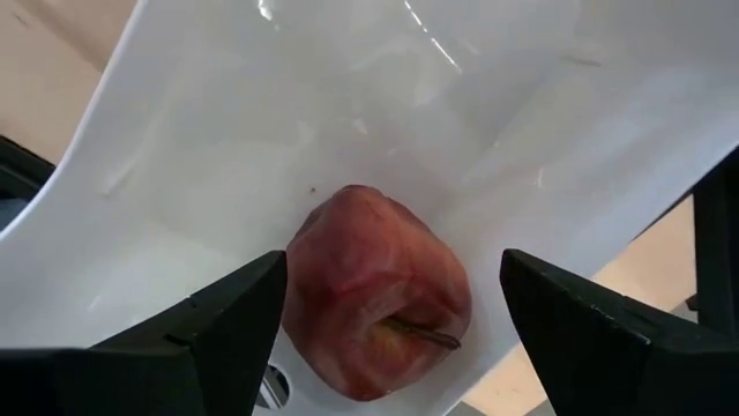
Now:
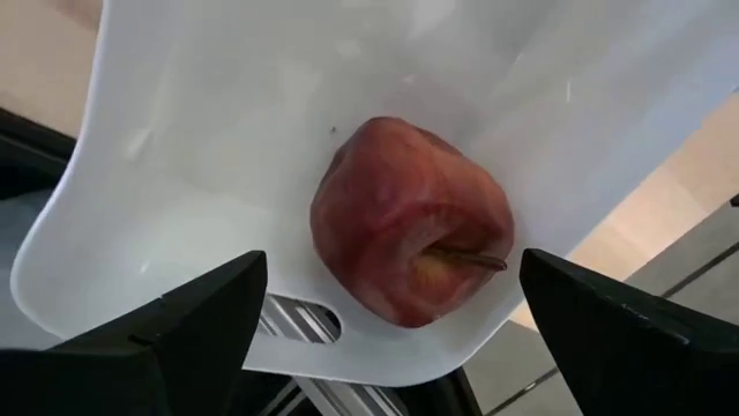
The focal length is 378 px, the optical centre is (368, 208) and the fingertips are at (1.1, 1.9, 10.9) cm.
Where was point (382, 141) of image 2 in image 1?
[355, 208]
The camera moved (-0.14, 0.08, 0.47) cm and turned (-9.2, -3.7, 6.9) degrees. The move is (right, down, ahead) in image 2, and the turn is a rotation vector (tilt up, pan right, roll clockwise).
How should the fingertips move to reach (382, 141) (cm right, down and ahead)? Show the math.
Same point in image 1: (355, 208)
Lens distortion: small
With the camera's turn undone = (355, 208) rotated by (9.2, 3.7, -6.9) degrees = (376, 147)
Shift in x = 376 - 382 = -6 px, too small to triangulate
Estimated depth ~ 11.9 cm
Right of the camera = (x - centre x) * depth / focal length = (382 - 368) * 11.9 / 378 = 0.4 cm
Down from the camera = (y - centre y) * depth / focal length = (141 - 208) * 11.9 / 378 = -2.1 cm
Offset = (right, down, depth) - fingertips = (0.4, -2.1, 11.9) - (1.1, 1.9, 10.9) = (-0.7, -4.0, 1.0) cm
Between the fingers? no
